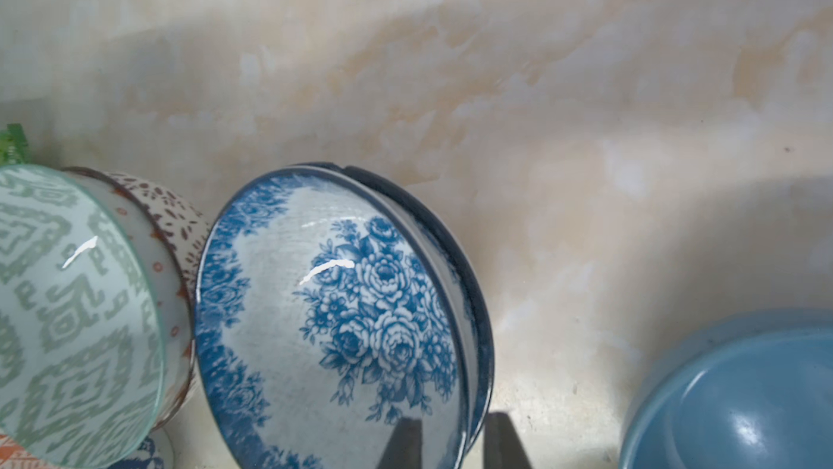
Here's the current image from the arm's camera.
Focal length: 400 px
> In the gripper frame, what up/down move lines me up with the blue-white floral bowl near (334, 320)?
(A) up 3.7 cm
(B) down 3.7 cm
B
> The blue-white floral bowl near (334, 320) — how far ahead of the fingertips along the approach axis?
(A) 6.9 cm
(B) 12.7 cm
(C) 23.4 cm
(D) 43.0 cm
A
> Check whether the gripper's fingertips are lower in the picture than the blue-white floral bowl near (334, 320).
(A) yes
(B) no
A
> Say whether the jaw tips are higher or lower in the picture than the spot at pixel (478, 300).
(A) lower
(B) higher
A
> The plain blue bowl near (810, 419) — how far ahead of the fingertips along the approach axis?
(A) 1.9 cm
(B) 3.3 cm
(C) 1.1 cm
B
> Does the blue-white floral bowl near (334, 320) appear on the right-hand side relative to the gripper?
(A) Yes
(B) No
B
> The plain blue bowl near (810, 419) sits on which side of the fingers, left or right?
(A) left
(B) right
B
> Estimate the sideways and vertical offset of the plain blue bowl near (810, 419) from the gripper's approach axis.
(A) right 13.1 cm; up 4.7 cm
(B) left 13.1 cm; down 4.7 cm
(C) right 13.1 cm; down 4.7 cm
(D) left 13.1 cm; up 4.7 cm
C
